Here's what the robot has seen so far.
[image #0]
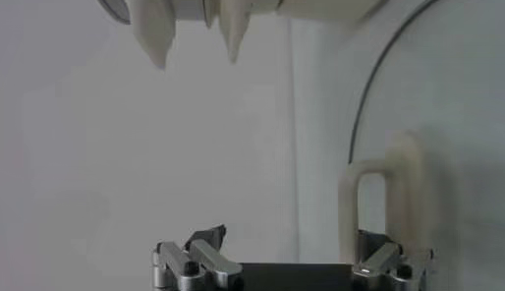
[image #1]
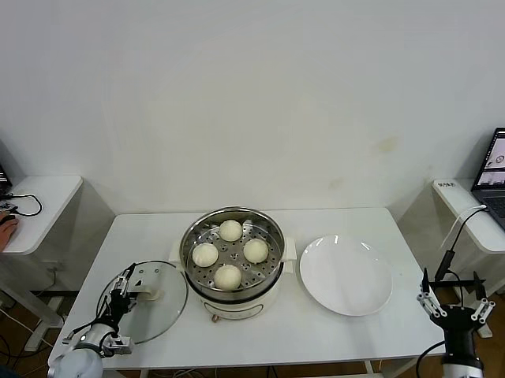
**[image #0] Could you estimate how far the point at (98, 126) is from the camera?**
That's 22.1 inches.

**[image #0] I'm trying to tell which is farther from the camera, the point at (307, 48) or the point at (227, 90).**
It would be the point at (227, 90).

